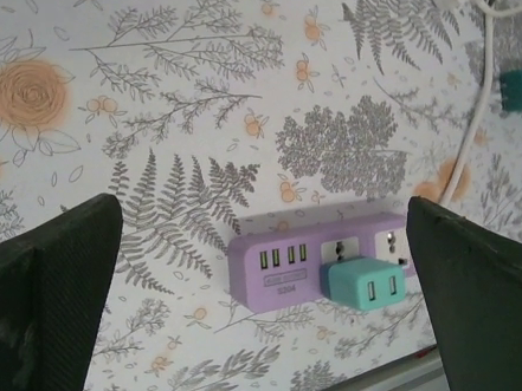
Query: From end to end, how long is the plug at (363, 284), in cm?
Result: Estimated 5.7 cm.
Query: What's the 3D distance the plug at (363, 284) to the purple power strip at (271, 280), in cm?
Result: Just about 6.4 cm.
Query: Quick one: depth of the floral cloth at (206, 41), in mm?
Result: The camera is 339 mm from the floral cloth at (206, 41).
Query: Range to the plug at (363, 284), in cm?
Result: About 30.1 cm from the camera.
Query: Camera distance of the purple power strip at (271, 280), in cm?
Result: I'd estimate 32.3 cm.
